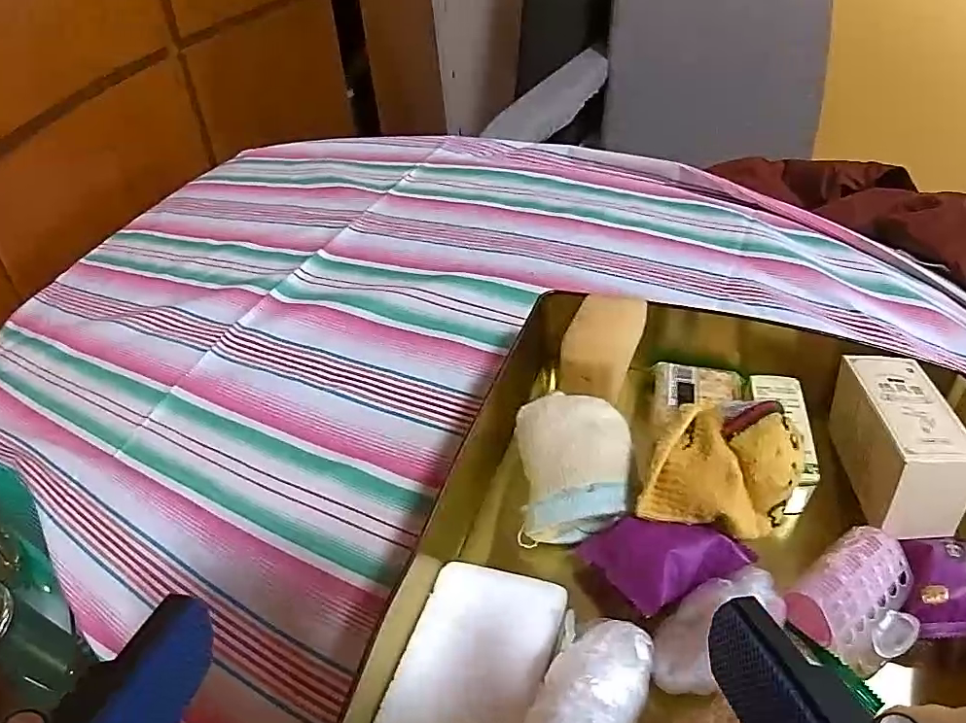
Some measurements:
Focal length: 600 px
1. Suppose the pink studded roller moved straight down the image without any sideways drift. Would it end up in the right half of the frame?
Yes
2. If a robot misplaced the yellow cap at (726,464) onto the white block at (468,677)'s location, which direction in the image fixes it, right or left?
Right
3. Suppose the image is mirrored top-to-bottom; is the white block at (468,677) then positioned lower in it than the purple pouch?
No
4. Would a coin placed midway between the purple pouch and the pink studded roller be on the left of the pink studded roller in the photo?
Yes
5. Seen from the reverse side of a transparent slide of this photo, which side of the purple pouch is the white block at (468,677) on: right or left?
Right
